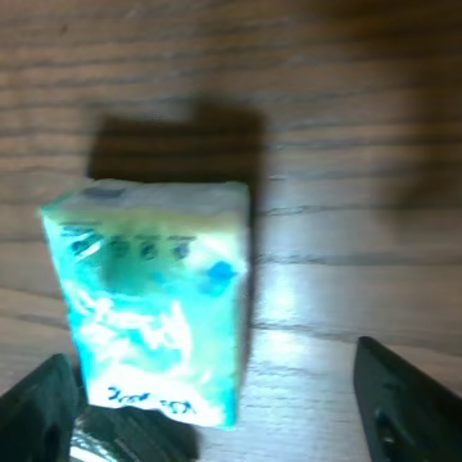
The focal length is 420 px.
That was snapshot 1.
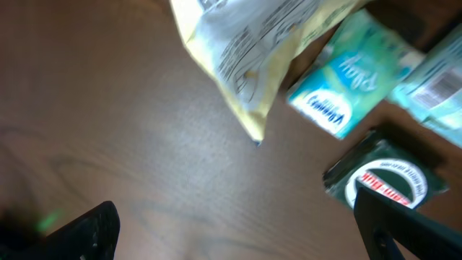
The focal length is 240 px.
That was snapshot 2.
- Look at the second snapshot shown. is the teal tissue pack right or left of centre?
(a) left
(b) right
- b
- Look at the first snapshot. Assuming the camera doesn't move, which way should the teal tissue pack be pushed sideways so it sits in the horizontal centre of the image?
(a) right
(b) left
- a
